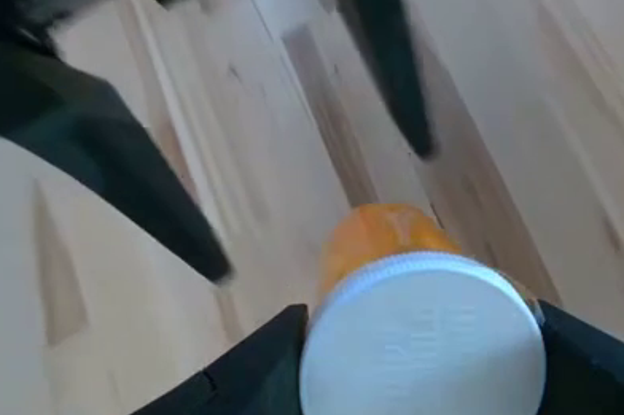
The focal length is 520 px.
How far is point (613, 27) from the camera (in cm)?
30.1
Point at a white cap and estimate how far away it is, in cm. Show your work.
Location: (421, 372)
Edges: (301, 370), (543, 370)
Size in pixels = 543 − 301 = 242 px
Physical size ≈ 4.2 cm
Distance = focal length × physical size / size in pixels = 520 × 4.2 / 242 = 9.0 cm
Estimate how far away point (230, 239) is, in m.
0.32
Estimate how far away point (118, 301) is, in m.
0.32
